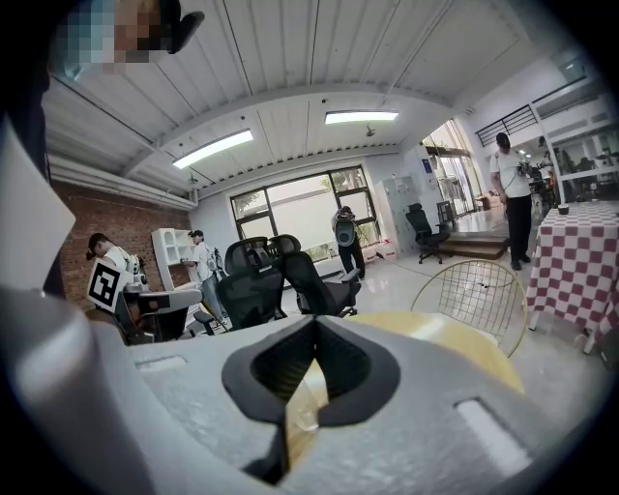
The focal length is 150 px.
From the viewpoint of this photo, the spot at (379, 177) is twelve feet away.
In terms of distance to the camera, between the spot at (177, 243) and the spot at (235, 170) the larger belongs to the spot at (235, 170).
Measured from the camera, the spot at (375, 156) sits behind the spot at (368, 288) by four feet.
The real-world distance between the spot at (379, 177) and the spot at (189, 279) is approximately seventeen feet.
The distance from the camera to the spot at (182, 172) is seven feet.
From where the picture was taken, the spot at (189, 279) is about nine feet away.
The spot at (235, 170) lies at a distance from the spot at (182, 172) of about four feet.
